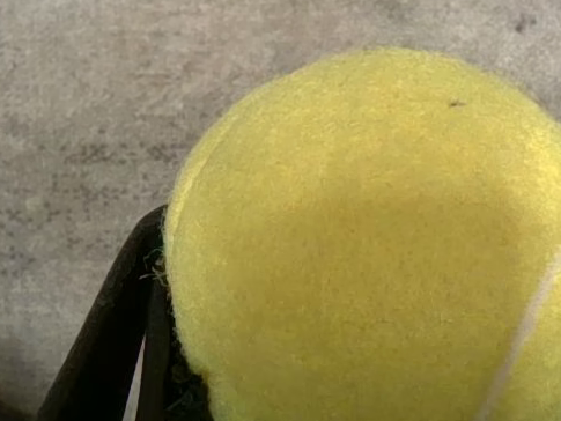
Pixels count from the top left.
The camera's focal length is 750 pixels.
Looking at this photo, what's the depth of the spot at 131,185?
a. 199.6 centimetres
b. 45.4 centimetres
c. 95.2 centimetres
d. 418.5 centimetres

b

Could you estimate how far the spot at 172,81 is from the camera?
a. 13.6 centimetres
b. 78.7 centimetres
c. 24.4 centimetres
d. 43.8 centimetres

d

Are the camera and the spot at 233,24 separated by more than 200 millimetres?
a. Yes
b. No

a

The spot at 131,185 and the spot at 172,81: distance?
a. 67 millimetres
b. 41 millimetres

a

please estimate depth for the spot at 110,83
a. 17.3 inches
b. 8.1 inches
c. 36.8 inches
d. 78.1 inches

a

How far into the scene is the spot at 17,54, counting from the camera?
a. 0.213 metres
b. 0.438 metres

b

